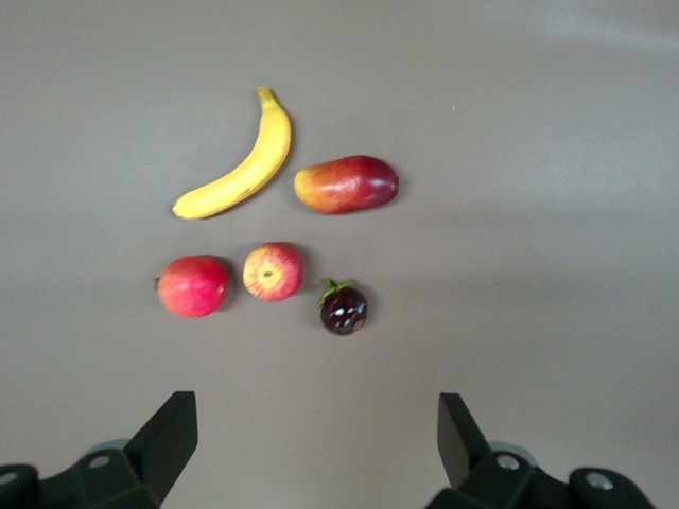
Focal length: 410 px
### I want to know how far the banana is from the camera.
It's roughly 49.5 cm from the lens.

